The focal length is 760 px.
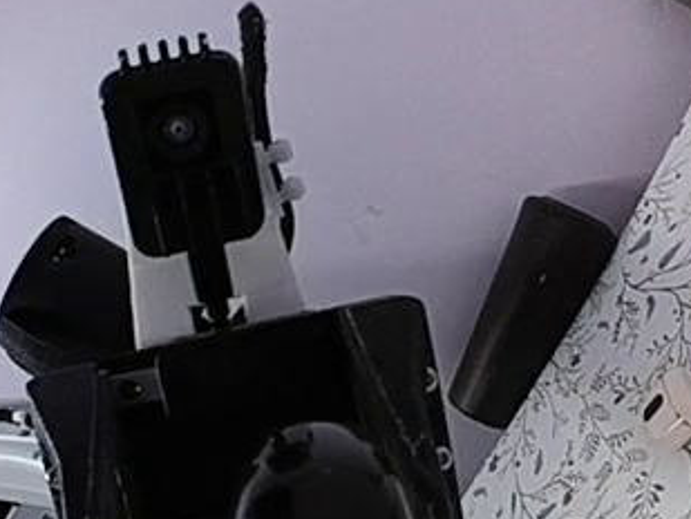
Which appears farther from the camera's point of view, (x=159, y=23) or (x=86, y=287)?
(x=159, y=23)

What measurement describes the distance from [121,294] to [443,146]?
0.50 m

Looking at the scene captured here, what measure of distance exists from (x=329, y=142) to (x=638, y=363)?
353 millimetres

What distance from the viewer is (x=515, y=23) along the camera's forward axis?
71.6 centimetres

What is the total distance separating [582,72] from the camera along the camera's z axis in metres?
0.72

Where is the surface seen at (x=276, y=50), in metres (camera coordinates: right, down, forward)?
(-0.065, -0.199, 0.707)

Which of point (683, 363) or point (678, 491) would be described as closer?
point (678, 491)

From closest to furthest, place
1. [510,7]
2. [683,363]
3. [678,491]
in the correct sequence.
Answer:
1. [678,491]
2. [683,363]
3. [510,7]

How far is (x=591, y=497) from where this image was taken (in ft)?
1.58

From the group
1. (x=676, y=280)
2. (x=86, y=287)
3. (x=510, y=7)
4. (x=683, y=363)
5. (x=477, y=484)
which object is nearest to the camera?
(x=86, y=287)

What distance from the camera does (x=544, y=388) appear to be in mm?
650

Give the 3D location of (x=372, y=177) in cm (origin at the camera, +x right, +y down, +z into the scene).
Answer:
(2.6, -7.8, 72.6)

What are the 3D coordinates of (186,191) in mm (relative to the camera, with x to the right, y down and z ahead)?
(-39, -17, 187)

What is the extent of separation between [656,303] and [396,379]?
42.4cm

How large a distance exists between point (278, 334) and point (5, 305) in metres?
0.12

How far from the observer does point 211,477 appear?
19.7cm

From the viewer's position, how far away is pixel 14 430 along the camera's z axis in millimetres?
391

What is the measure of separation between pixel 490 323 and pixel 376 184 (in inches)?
6.68

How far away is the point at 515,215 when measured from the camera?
737mm

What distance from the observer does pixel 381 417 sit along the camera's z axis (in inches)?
6.79

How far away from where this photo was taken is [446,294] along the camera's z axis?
742mm

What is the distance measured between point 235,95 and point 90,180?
57.3 cm

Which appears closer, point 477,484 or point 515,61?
point 477,484
